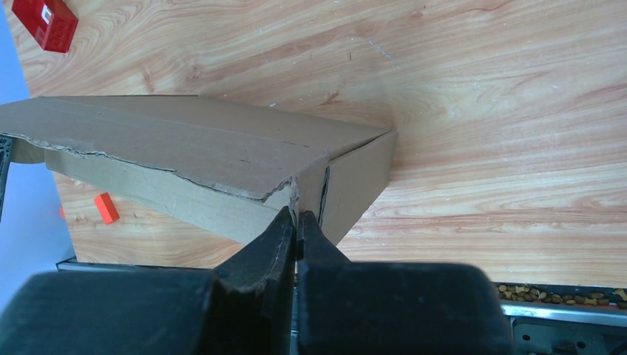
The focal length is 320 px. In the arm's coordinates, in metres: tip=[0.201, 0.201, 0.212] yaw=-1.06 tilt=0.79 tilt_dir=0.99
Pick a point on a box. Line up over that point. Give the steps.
Box: at (216, 160)
Spot straight below the gripper: (388, 158)
Error right in the image ≈ -0.034 m
Error up in the image ≈ 0.026 m
Image right, in the arm's axes = (cos(yaw), sin(yaw)) = (cos(-1.06), sin(-1.06)) = (0.489, -0.872)
Image up, in the arm's axes = (-sin(yaw), cos(yaw)) = (0.872, 0.489)
Move = error right * image right + error up * image up = -0.034 * (0.489, -0.872) + 0.026 * (0.872, 0.489) = (0.006, 0.042) m
New position = tip + move = (0.201, 0.201) + (0.006, 0.042) = (0.207, 0.243) m
Length of the move = sqrt(0.006^2 + 0.042^2) = 0.042 m
Lined up already (within 0.02 m)? 0.042 >= 0.02, so no
